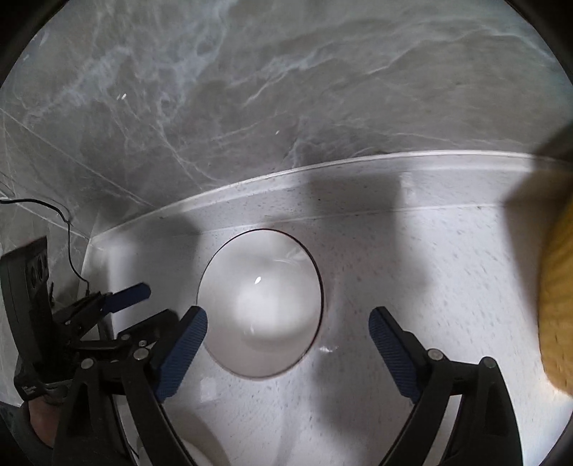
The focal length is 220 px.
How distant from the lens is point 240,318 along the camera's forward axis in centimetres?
21.8

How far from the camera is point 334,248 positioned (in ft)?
0.691

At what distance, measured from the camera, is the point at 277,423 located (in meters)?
0.173

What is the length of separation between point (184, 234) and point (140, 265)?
5.64 inches

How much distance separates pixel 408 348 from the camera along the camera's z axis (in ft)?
0.235

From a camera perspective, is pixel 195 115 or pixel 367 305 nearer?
pixel 195 115

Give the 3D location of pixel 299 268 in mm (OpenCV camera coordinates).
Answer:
(12, 21, 219)

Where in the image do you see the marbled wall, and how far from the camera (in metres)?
(287, 90), 0.115 metres

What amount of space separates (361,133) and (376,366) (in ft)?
0.620

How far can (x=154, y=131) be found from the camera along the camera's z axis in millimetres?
146

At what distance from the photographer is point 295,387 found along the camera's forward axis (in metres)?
0.181

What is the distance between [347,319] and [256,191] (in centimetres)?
14.8

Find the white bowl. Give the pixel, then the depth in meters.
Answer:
(260,303), 0.225 meters

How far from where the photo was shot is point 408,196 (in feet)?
0.603

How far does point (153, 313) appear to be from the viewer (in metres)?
0.304

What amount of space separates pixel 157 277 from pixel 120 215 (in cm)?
13.1

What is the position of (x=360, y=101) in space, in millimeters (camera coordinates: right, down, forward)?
(48, -96, 116)

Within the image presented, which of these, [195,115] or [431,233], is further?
[431,233]

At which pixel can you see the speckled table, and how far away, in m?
[412, 272], 0.172 m

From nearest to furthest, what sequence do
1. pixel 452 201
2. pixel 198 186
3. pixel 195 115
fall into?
pixel 195 115 → pixel 452 201 → pixel 198 186
